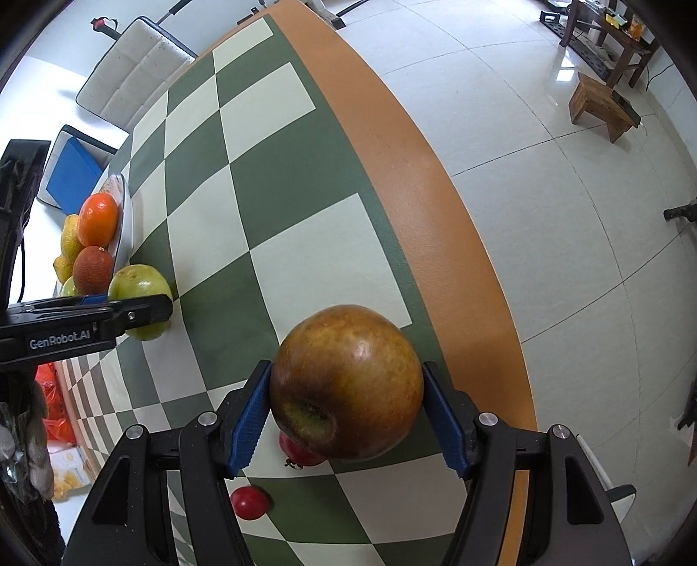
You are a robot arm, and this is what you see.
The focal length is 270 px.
- From the camera, how far is the spot at (247, 192)? Tell me briefly.
- Somewhere near 6.3 inches.
- Which is the closer of the two, the spot at (141, 308) or the spot at (243, 85)? Tell me briefly.
- The spot at (141, 308) is in front.
- What's the distance from my viewpoint to the spot at (245, 98)? Tell me briefly.
- Maybe 6.5 inches.
- The spot at (490, 318) is how far from the camera? Tell me briefly.
- That's 4.5 inches.
- Depth comparison between the spot at (285, 261) and the spot at (477, 450): which is farther? Tell me briefly.
- The spot at (285, 261) is further away.
